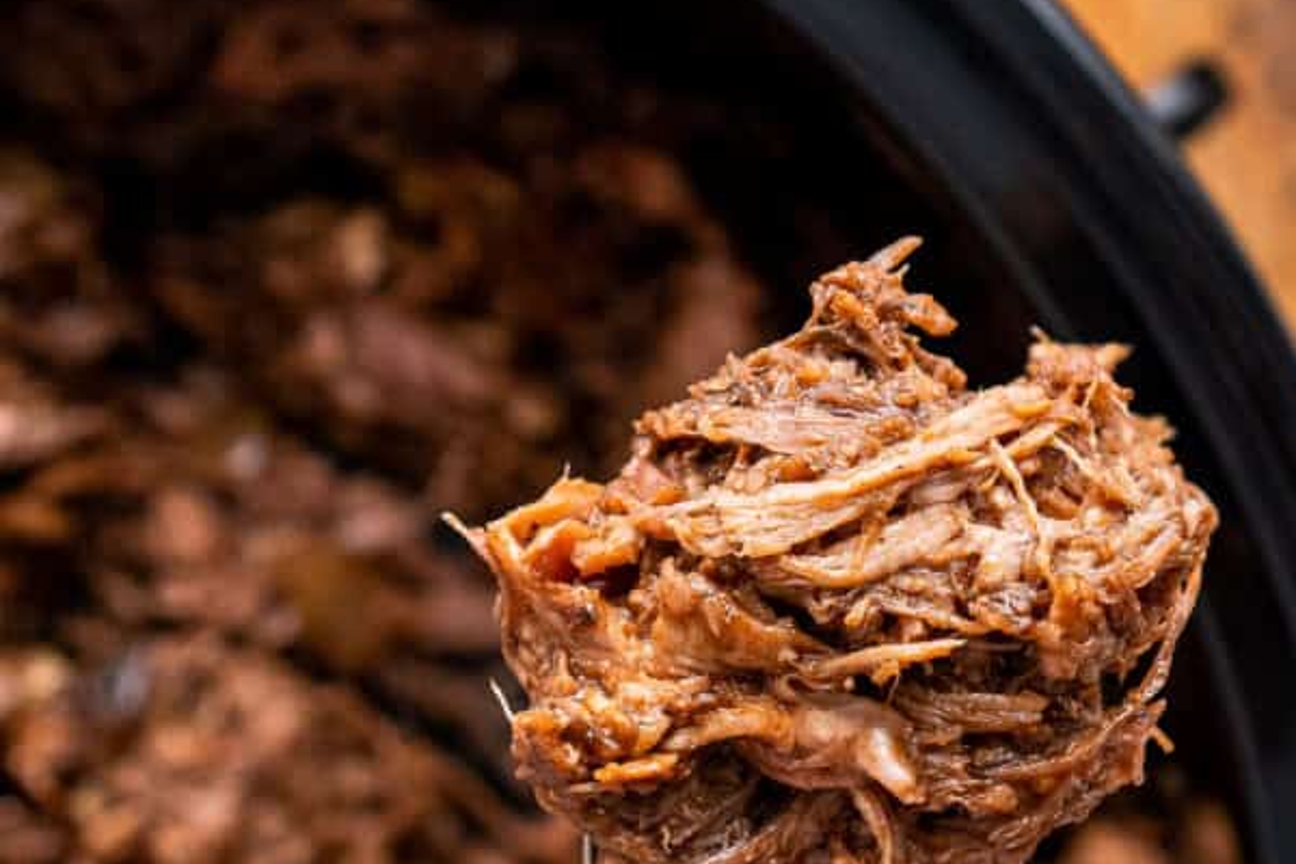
[INFO] distance camera to the pulled pork near [849, 614]: 24 cm.
